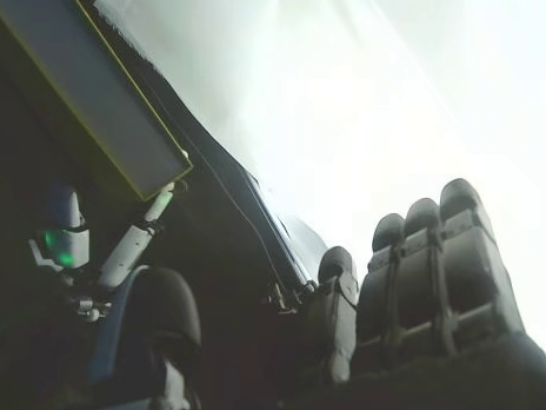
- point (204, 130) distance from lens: 48.5 cm
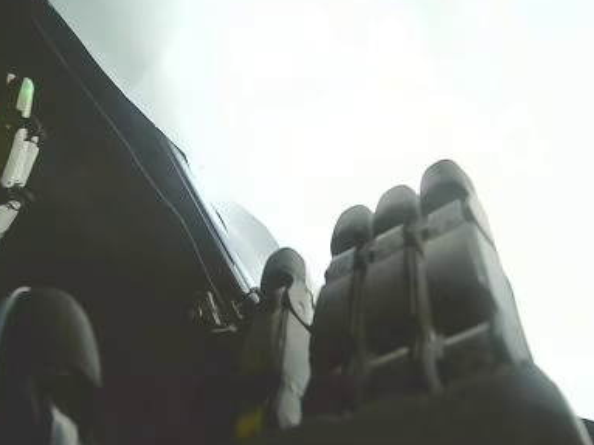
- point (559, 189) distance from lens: 31.5 cm
